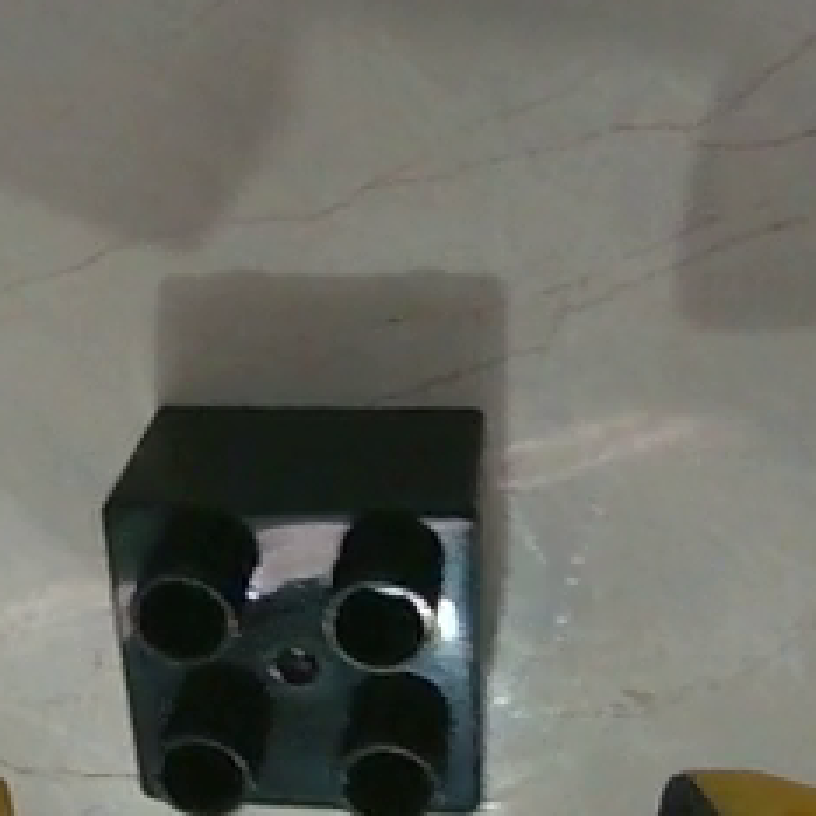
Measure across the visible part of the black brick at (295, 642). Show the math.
Actual size: about 3.6 cm
Edges: (293, 806), (298, 406)
Apparent size = sqrt((298 - 293)^2 + (806 - 406)^2) = 400 px
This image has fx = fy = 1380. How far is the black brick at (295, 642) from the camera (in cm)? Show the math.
Distance = focal length * actual size / apparent size = 1380 * 3.6 / 400 = 12.4 cm
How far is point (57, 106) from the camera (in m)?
0.122
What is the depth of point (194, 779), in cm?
12.1
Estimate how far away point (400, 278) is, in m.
0.124
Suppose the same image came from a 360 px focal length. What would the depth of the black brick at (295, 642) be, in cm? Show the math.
Distance = focal length * actual size / apparent size = 360 * 3.6 / 400 = 3.2 cm
